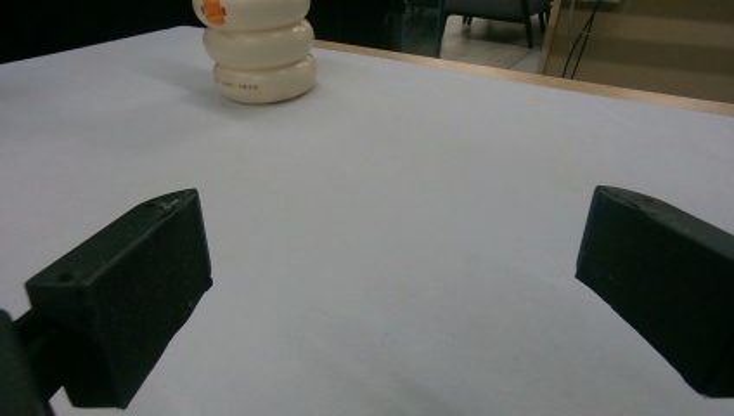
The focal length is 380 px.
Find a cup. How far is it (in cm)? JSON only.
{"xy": [258, 52], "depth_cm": 32.7}
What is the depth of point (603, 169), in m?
0.255
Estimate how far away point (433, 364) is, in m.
0.146
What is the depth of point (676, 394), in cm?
13.4
